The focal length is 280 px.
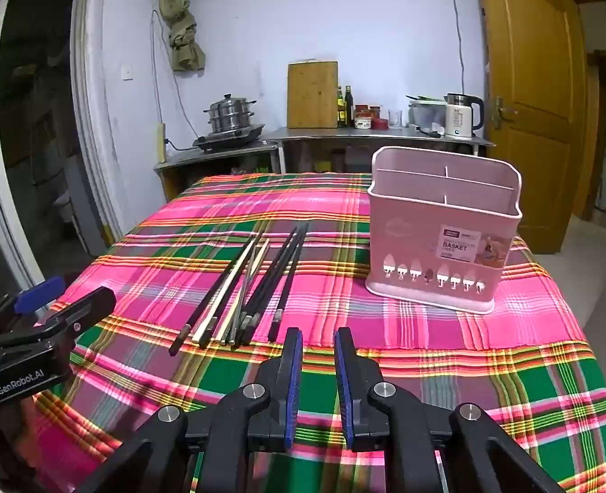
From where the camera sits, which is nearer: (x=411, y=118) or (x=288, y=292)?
(x=288, y=292)

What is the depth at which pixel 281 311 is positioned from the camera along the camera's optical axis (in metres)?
0.275

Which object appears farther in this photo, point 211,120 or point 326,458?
point 211,120

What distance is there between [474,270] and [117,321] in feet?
1.320

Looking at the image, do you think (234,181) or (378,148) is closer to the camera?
(234,181)

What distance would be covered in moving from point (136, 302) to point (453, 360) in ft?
1.195

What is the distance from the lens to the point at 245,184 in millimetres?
701

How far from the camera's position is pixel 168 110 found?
141.8 centimetres

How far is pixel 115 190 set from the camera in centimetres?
117.9

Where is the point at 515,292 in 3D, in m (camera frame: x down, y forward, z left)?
(0.047, 0.247, -0.241)

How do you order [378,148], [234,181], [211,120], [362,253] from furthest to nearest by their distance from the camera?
[378,148] > [211,120] > [234,181] > [362,253]

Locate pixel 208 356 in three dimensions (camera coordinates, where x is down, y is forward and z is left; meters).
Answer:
(0.101, 0.235, 0.088)

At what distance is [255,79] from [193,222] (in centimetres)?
146.7

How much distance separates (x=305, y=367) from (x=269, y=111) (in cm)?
174.6

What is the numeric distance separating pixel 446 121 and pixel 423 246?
127.6 cm

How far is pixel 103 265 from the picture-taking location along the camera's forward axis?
408 millimetres

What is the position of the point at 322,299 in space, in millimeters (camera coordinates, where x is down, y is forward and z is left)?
(55, 287, -21)

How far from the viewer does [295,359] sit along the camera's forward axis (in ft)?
0.302

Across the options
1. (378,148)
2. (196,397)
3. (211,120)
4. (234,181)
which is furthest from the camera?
(378,148)

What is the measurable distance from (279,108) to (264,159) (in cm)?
48.8

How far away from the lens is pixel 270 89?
5.181 ft

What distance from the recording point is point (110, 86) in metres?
0.965

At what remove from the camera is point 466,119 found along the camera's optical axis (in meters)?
1.084
